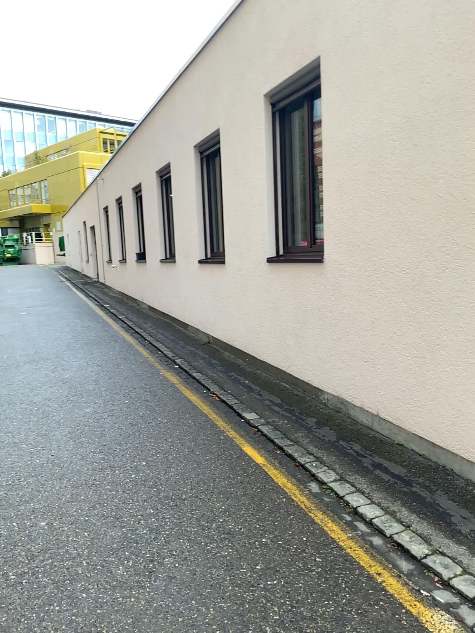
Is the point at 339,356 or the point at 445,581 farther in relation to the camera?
the point at 339,356

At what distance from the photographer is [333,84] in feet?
14.3

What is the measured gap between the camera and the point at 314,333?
4.96 meters

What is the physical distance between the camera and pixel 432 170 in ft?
10.9

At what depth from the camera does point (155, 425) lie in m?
4.50

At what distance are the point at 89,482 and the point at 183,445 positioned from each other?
0.86m

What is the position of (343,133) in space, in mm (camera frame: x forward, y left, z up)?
(4242, -866, 1420)

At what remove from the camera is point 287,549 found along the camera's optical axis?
2.70 m

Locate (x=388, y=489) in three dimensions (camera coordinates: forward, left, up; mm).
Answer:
(3273, -945, -1121)

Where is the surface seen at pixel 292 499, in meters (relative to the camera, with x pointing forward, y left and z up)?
(3.24, -0.34, -1.17)

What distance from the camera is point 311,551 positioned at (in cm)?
268

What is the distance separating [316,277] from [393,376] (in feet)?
4.26

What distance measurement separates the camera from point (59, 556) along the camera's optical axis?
8.60 ft

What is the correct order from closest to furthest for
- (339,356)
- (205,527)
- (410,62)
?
1. (205,527)
2. (410,62)
3. (339,356)

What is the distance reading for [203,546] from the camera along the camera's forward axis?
272 cm

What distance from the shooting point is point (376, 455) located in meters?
3.72

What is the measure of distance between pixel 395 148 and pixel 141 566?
304cm

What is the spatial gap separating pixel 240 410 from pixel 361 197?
2200mm

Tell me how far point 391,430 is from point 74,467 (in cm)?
233

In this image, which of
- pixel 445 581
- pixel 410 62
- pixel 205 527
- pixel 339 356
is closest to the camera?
pixel 445 581

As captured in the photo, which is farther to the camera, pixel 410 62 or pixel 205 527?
pixel 410 62

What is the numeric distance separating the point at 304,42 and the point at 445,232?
106 inches

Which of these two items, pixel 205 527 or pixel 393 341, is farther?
pixel 393 341
